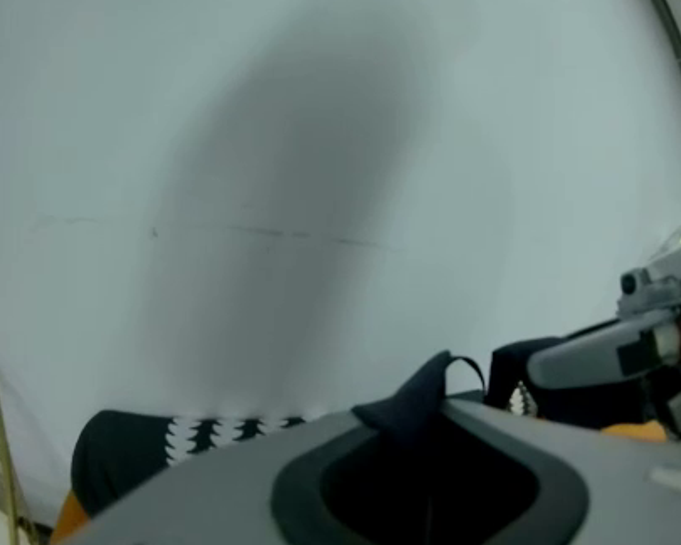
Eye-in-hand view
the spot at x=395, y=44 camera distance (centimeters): 33.2
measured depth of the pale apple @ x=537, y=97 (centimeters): Not visible.
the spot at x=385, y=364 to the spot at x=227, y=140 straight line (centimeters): 44.5
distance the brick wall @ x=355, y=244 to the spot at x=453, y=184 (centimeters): Not in this picture.
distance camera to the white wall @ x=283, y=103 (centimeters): 33.0
